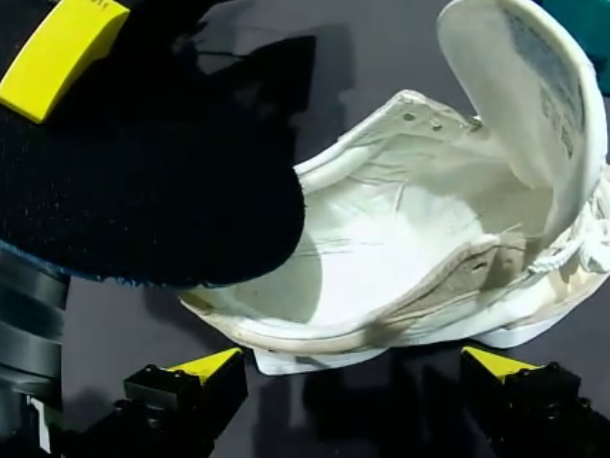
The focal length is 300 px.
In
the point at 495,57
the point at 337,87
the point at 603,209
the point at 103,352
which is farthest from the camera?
the point at 337,87

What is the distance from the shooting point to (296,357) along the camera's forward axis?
163 mm

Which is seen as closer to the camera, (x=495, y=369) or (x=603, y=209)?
(x=495, y=369)

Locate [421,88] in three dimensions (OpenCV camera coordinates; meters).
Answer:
(0.114, -0.147, 0.271)

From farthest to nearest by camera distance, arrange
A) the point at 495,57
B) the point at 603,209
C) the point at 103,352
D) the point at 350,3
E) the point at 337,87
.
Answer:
the point at 350,3 > the point at 337,87 > the point at 103,352 > the point at 603,209 > the point at 495,57

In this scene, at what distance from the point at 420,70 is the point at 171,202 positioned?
317 millimetres

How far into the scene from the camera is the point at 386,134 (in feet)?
0.403

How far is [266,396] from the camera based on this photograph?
0.176m

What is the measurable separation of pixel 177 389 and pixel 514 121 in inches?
5.61

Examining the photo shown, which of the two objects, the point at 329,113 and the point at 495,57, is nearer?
the point at 495,57

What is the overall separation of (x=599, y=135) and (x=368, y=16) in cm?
48.1

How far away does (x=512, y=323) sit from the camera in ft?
0.399

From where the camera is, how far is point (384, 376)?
163 millimetres

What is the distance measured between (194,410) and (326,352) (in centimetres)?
5.6

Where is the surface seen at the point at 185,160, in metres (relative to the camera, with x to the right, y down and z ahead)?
(-0.035, -0.020, 0.082)

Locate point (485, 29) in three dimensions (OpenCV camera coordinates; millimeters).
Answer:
(49, -60, 61)

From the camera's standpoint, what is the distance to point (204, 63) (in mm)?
435

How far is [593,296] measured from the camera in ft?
0.446

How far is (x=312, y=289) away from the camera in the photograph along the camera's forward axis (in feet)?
0.522

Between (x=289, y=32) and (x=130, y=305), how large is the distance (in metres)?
0.439

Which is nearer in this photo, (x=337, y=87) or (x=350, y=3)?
(x=337, y=87)

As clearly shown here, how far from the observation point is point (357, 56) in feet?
1.072

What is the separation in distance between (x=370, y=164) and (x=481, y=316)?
0.289ft
